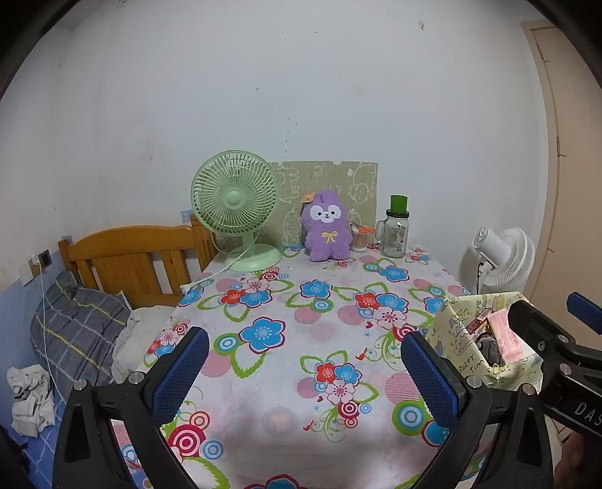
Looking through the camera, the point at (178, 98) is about 0.56 metres away.
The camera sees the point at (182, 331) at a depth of 0.40 metres.
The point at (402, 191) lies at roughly 0.74 metres from the camera.
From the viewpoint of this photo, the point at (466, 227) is 0.79 metres away.
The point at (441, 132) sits 0.64 metres from the camera.
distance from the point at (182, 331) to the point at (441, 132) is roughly 1.00 metres
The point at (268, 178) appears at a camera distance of 0.52 metres.
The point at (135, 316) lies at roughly 0.60 metres from the camera.
